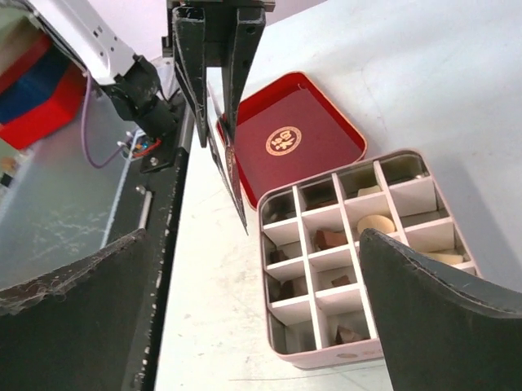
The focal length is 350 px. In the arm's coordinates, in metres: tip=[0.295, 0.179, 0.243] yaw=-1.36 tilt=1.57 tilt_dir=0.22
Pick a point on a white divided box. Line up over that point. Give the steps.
White divided box: at (316, 296)
Where the gripper would land: (349, 354)
Error right in the picture ≈ -0.020 m
Error up in the picture ≈ 0.049 m
Picture right, in the arm's axes = (cos(yaw), sin(yaw)) = (cos(-1.36), sin(-1.36)) = (0.209, -0.978)
Picture up, in the arm's axes = (-sin(yaw), cos(yaw)) = (0.978, 0.209)
Move = error right × picture right + error up × picture up = -0.020 × (0.209, -0.978) + 0.049 × (0.978, 0.209) = (0.044, 0.030) m
Target = tip + move = (0.295, 0.179) + (0.044, 0.030) = (0.339, 0.209) m
Distance to move = √(0.044² + 0.030²) = 0.053 m
Lined up already (within 0.02 m)? 0.053 ≥ 0.02, so no
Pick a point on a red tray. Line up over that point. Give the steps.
Red tray: at (299, 140)
Where the gripper would land: (349, 354)
Error right in the picture ≈ -0.029 m
Error up in the picture ≈ 0.304 m
Picture right, in the arm's axes = (cos(yaw), sin(yaw)) = (cos(-1.36), sin(-1.36)) = (0.209, -0.978)
Picture up, in the arm's axes = (-sin(yaw), cos(yaw)) = (0.978, 0.209)
Move = error right × picture right + error up × picture up = -0.029 × (0.209, -0.978) + 0.304 × (0.978, 0.209) = (0.291, 0.092) m
Target = tip + move = (0.295, 0.179) + (0.291, 0.092) = (0.586, 0.271) m
Distance to move = √(0.291² + 0.092²) = 0.305 m
Lined up already (within 0.02 m)? 0.305 ≥ 0.02, so no
